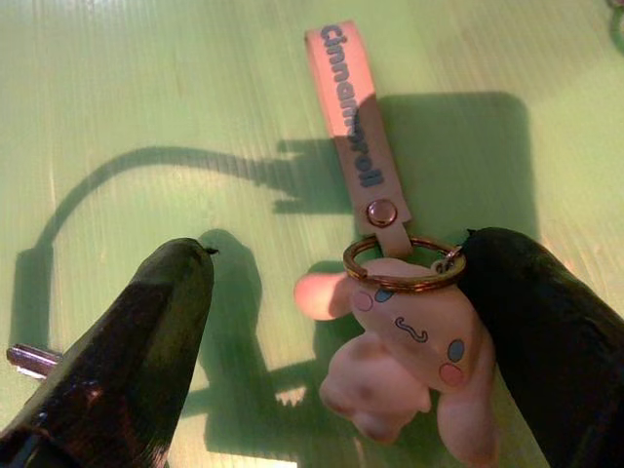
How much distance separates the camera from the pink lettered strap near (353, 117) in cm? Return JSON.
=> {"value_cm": 11.1}
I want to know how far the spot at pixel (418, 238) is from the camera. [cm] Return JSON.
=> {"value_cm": 10.3}
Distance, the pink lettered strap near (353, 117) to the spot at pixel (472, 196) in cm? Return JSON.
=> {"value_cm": 4.1}
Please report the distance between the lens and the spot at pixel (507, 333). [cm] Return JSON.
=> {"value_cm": 8.0}
